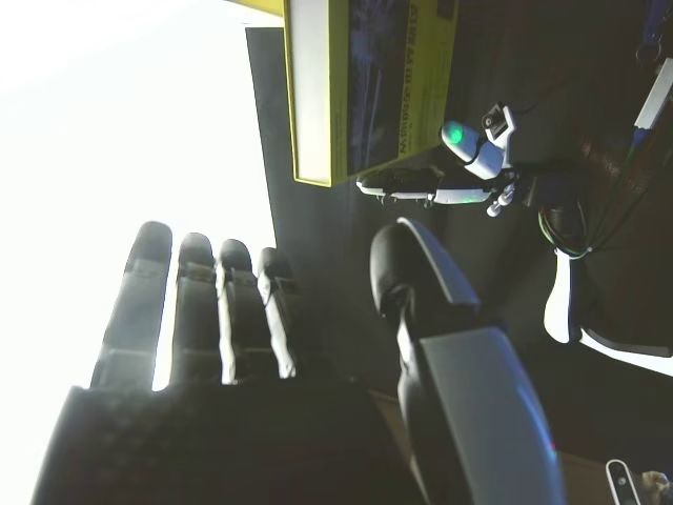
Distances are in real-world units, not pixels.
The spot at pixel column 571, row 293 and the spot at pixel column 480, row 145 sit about 0.27 meters from each other.
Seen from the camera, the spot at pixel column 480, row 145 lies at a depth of 0.36 meters.
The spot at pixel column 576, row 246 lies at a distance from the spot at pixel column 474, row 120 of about 0.29 meters.
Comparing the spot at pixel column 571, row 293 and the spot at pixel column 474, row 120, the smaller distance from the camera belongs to the spot at pixel column 571, row 293.
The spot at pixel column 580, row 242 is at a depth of 0.42 meters.
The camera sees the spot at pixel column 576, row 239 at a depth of 0.42 meters.
